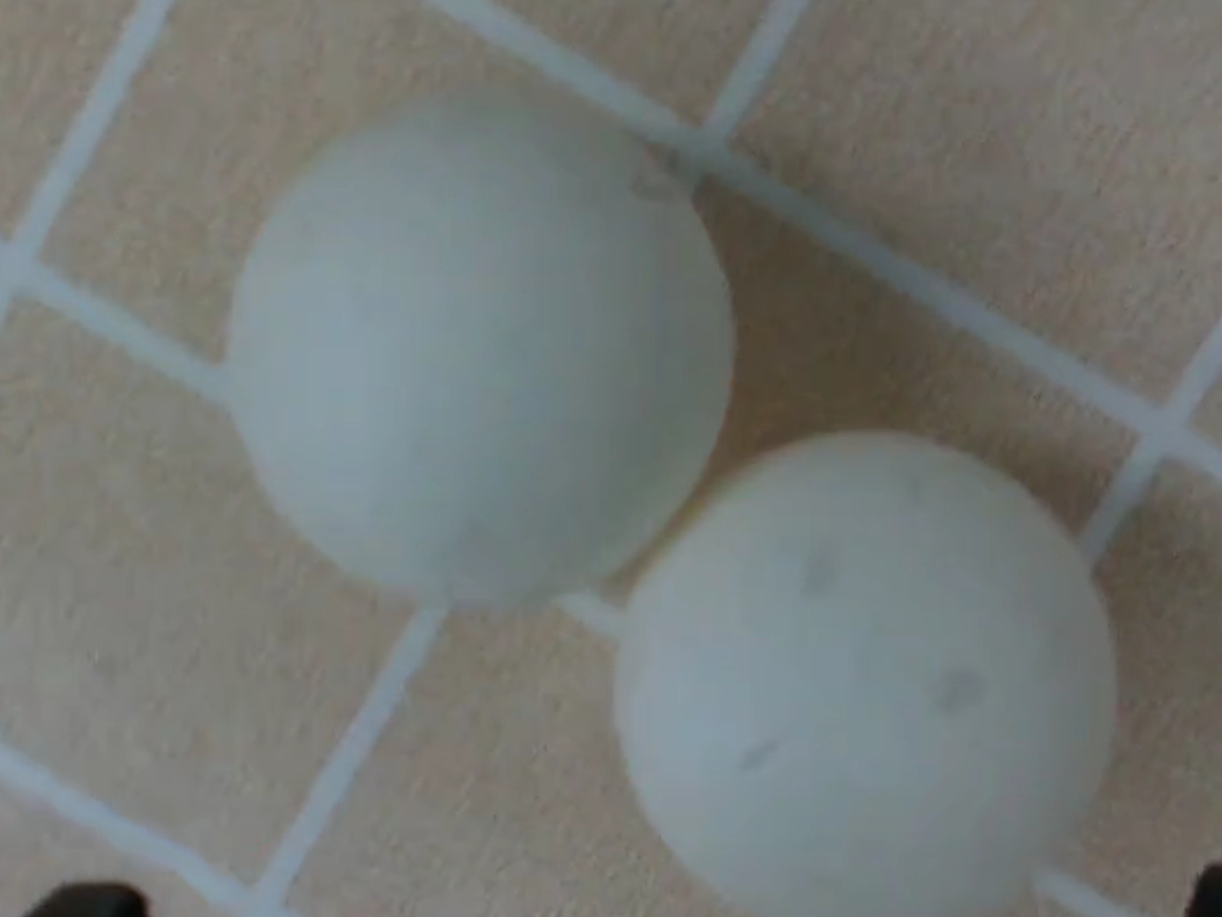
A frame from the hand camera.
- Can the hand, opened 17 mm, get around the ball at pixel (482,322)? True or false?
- false
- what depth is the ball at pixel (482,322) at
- Around 151 mm.
